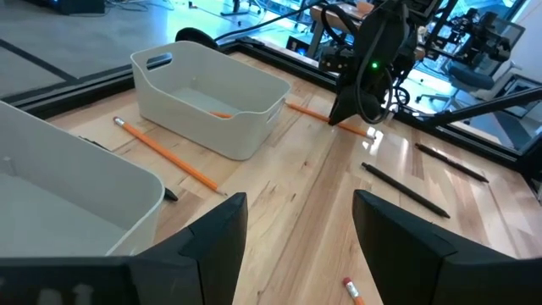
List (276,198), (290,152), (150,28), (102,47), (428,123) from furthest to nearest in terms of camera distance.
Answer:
(150,28), (102,47), (428,123), (290,152), (276,198)

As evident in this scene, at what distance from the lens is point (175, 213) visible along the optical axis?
27.8 centimetres

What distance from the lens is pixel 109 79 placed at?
40.8 centimetres

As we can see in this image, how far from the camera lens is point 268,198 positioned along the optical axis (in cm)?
33.1

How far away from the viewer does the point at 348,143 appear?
1.610 feet

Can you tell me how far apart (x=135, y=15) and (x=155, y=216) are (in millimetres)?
3768

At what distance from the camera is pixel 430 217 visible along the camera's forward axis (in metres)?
0.389

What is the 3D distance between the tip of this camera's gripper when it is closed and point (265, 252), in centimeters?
18.1

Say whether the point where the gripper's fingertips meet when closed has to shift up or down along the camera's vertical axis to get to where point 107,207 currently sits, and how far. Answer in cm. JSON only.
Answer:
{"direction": "down", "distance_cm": 2.7}

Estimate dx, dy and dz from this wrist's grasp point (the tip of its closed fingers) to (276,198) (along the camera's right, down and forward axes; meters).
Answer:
(-0.007, 0.033, 0.226)

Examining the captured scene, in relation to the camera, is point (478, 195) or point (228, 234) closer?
point (228, 234)

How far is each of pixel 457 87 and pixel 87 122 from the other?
3.836 metres

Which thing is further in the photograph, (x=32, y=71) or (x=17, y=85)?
(x=32, y=71)

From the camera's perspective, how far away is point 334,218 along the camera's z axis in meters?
0.336

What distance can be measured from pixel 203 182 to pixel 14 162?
17.4 centimetres

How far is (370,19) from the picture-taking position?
361mm

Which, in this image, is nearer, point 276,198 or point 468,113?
point 276,198

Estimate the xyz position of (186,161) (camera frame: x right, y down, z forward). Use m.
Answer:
(-0.109, 0.007, 0.343)

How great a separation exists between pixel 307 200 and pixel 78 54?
100.76 inches

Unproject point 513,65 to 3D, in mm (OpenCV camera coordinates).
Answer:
(2851, -1070, 3235)

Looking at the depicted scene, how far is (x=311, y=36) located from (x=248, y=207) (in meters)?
2.563

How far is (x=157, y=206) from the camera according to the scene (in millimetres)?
185

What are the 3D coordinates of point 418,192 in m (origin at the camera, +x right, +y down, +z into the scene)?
(0.228, 0.059, 0.430)

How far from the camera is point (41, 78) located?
178.8cm

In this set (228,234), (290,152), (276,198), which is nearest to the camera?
(228,234)

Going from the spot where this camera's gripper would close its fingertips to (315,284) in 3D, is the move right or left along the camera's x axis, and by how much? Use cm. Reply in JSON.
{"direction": "right", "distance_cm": 2.9}

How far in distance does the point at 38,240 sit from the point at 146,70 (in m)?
0.248
